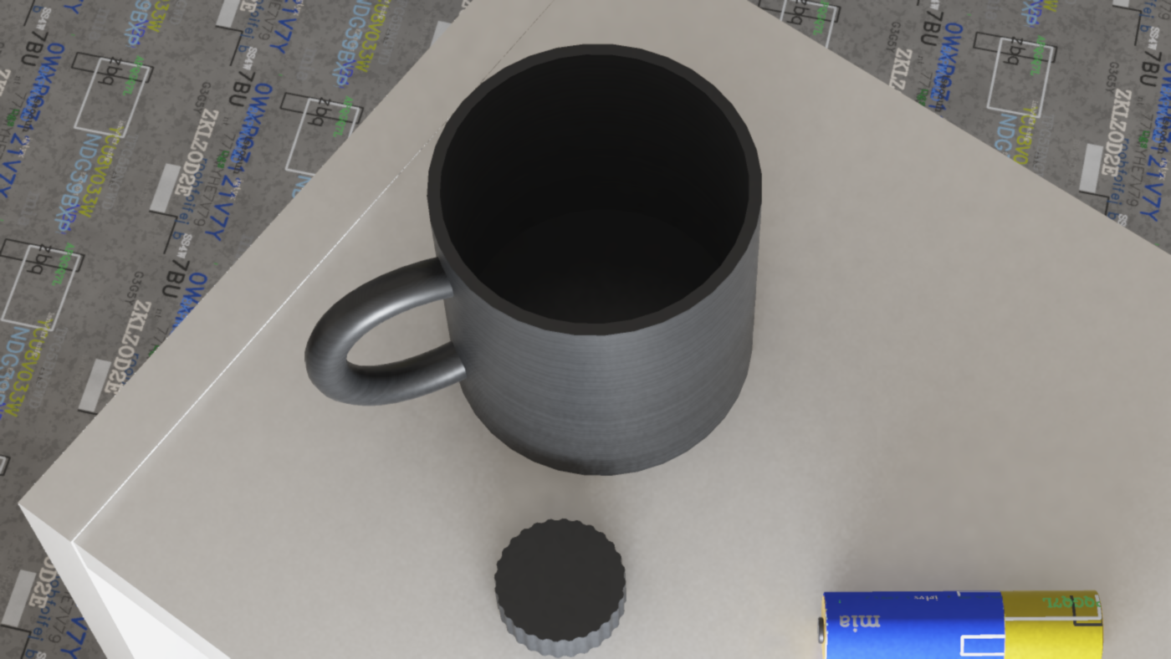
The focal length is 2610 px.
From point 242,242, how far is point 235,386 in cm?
163.7

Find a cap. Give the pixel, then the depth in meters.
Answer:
(560, 588), 0.625 meters

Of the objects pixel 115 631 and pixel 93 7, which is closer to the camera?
pixel 115 631

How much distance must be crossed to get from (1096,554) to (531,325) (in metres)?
0.158

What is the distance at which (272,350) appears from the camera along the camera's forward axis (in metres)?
0.669

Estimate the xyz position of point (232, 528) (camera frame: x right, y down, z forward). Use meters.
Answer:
(-0.088, 0.050, 0.647)

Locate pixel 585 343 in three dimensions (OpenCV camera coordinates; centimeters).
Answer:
(0.0, 0.3, 58.4)

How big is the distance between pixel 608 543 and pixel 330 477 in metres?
0.074

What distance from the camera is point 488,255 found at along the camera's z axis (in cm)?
67.1

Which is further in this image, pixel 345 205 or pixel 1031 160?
pixel 1031 160

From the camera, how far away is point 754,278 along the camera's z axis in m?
0.620

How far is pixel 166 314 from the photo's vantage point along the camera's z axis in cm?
225.6

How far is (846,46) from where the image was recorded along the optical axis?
2359 millimetres

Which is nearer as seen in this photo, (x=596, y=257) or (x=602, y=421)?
(x=602, y=421)

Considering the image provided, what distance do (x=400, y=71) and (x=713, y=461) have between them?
5.710 ft

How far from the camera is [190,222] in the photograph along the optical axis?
229.6 cm

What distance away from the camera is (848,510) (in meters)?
0.645

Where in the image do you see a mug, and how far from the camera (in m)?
[577,238], 0.676 m

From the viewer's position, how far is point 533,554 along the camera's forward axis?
2.065ft
